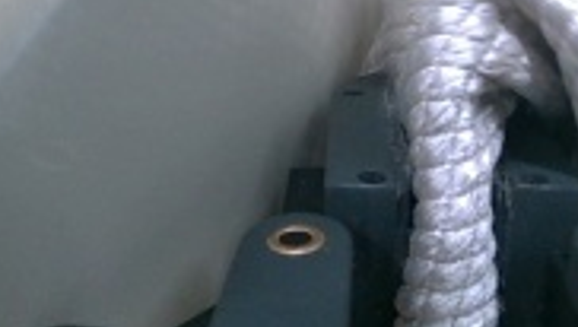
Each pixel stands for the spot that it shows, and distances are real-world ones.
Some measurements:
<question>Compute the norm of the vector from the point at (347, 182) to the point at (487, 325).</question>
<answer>~2.4 cm</answer>
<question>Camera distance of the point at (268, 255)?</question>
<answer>That's 7.2 cm.</answer>
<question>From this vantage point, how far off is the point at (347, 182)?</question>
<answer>The depth is 7.9 cm.</answer>
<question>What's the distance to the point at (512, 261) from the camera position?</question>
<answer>It's 8.1 cm away.</answer>
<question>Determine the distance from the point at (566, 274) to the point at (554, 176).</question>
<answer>Around 1.2 cm.</answer>
